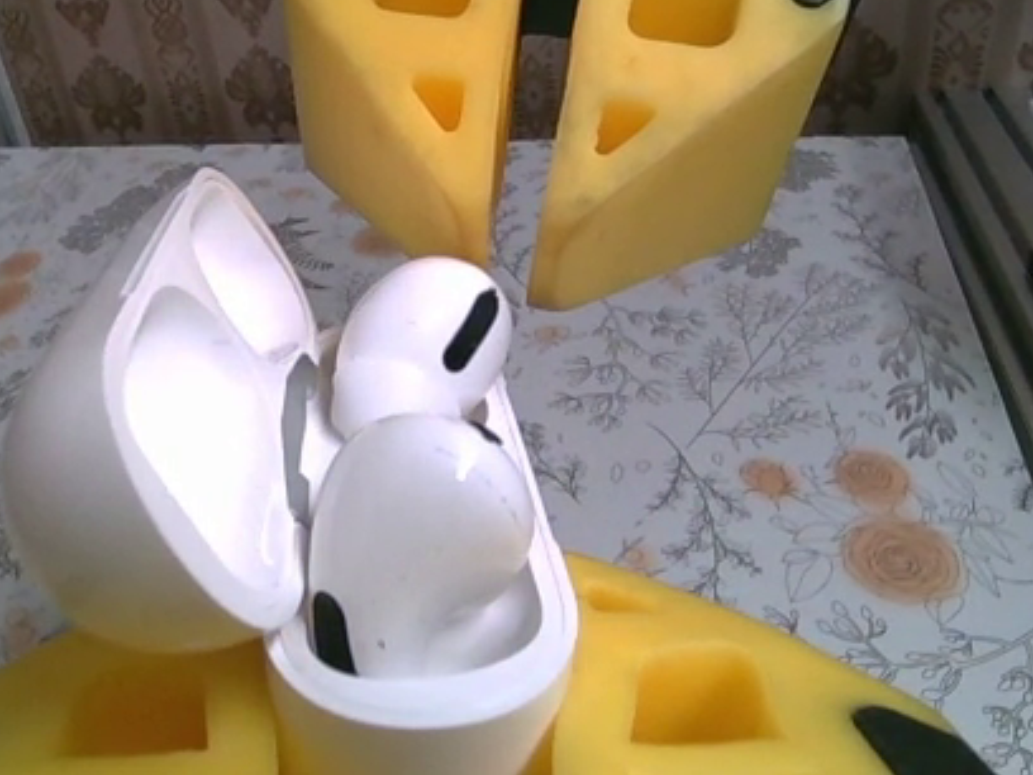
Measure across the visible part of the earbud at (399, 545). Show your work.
Physical size ≈ 1.4 cm
Endpoints: (313, 535), (524, 561)
Size in the image = √((524 - 313)² + (561 - 535)²) = 213 px
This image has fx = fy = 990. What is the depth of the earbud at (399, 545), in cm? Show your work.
Distance = focal length · physical size / size in the image = 990 · 1.4 / 213 = 6.5 cm
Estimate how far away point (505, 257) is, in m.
0.559
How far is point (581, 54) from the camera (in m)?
0.095
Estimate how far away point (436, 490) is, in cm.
6.3
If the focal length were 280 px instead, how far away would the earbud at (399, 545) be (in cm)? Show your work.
Distance = focal length · physical size / size in the image = 280 · 1.4 / 213 = 1.8 cm
